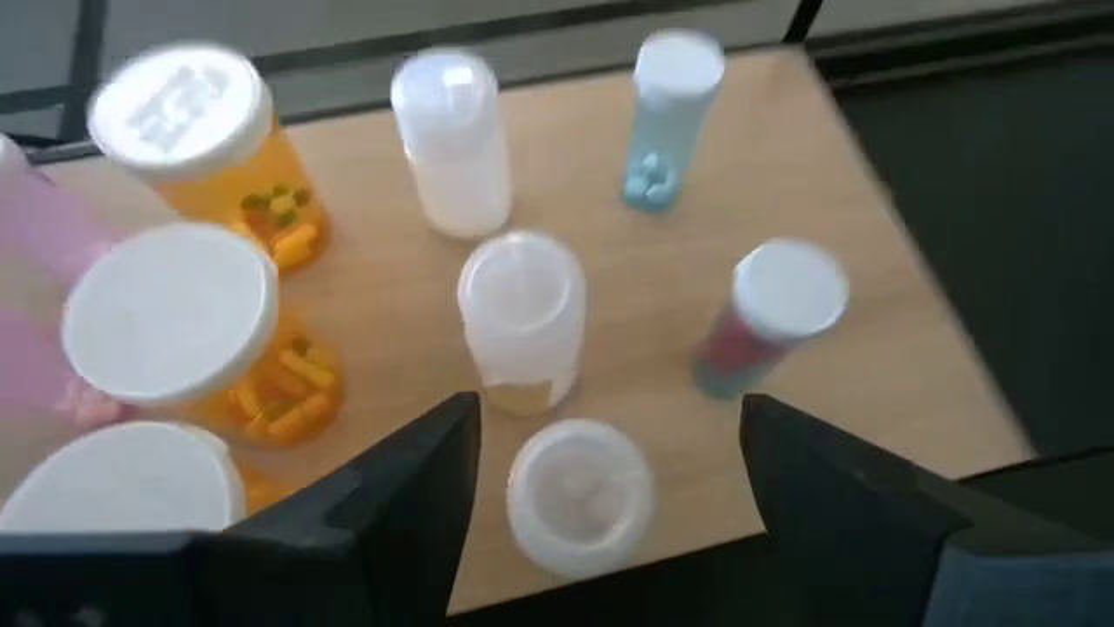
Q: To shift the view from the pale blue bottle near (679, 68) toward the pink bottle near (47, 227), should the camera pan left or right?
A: left
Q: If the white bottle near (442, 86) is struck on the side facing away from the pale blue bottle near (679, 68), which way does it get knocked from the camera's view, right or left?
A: right
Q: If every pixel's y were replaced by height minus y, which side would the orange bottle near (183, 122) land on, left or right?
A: left
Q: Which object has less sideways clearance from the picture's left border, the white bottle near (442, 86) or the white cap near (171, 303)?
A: the white cap
